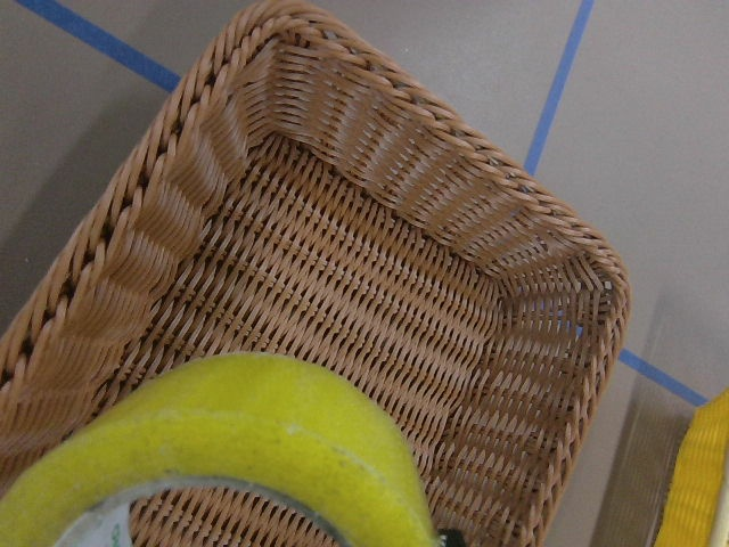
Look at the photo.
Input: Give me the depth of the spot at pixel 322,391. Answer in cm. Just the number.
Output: 12.8
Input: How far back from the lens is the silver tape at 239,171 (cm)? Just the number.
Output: no silver tape in this image
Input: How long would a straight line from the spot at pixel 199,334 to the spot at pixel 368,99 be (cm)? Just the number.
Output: 13.6
